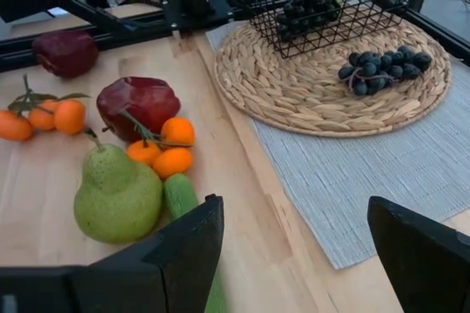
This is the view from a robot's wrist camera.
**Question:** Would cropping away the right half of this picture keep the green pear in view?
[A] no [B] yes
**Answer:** [B]

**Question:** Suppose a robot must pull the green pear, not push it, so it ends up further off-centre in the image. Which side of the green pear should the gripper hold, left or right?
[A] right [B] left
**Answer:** [B]

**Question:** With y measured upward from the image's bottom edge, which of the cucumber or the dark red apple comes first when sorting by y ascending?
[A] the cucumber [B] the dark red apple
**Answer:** [A]

